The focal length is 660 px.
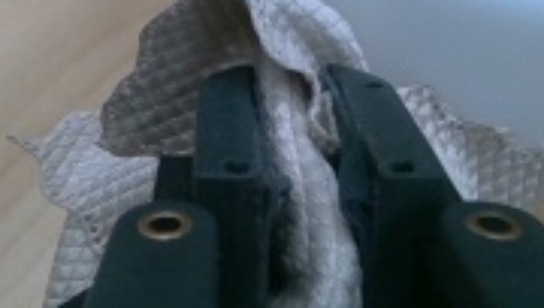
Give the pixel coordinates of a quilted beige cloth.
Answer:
[249, 43]

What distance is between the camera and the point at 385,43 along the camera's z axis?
98 millimetres

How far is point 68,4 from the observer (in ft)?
0.797

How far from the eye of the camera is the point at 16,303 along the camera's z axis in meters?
0.179

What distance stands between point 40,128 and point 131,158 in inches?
4.33

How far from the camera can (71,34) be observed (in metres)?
0.234

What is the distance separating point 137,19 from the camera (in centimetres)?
24.4

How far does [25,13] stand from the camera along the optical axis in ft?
0.777

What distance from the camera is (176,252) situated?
0.066 m

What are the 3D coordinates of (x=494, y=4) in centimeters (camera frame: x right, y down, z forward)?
(3.4, -2.3, 10.1)

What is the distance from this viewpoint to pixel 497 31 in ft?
0.342

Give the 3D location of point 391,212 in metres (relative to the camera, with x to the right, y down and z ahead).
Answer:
(0.013, 0.006, 0.074)

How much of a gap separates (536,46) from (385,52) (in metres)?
0.026
